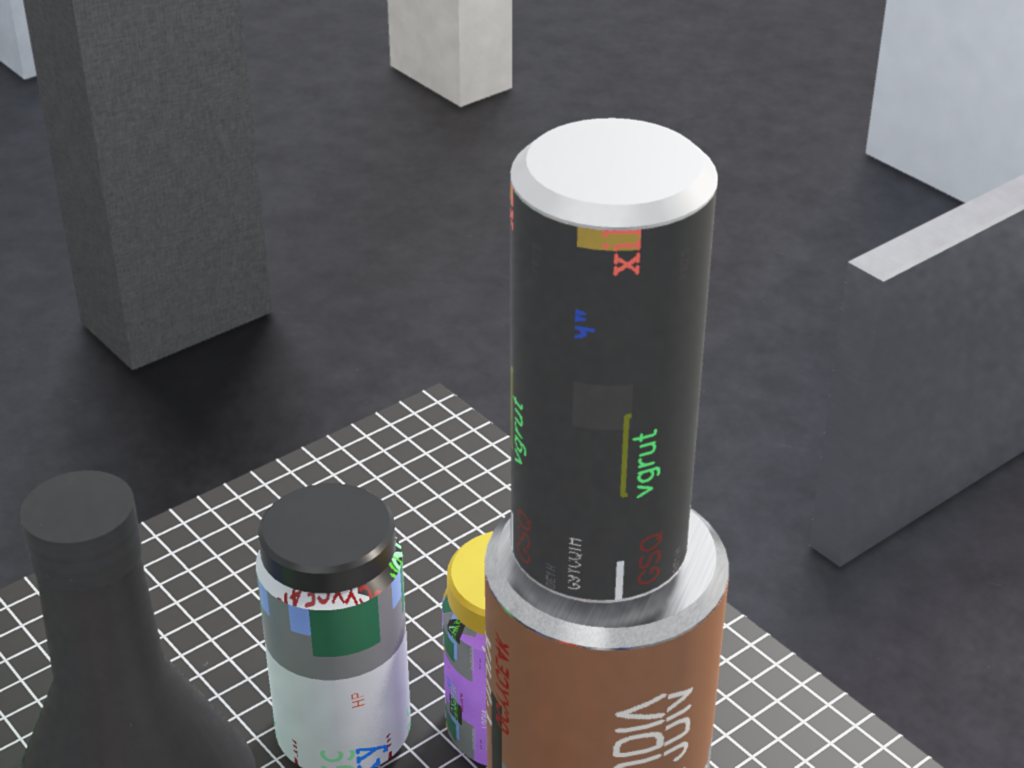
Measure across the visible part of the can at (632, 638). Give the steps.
Actual span ~ 7.1 cm
Endpoints: (485, 638), (721, 638)
Span in the image = 721 - 485 = 236 px
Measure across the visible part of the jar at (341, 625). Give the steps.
Actual span ~ 6.0 cm
Endpoints: (263, 629), (405, 622)
Span in the image = sqrt((405 - 263)**2 + (629 - 622)**2) = 142 px
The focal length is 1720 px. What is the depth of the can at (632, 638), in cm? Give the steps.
Depth = focal length * actual span / span in the image = 1720 * 7.1 / 236 = 51.7 cm
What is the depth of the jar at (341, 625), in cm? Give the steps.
Depth = focal length * actual span / span in the image = 1720 * 6.0 / 142 = 72.7 cm
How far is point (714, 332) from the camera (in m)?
2.598
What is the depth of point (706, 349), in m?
2.562
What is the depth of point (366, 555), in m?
0.703
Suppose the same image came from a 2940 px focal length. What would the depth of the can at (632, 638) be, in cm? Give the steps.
Depth = focal length * actual span / span in the image = 2940 * 7.1 / 236 = 88.4 cm
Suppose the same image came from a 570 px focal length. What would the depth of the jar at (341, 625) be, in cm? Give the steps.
Depth = focal length * actual span / span in the image = 570 * 6.0 / 142 = 24.1 cm
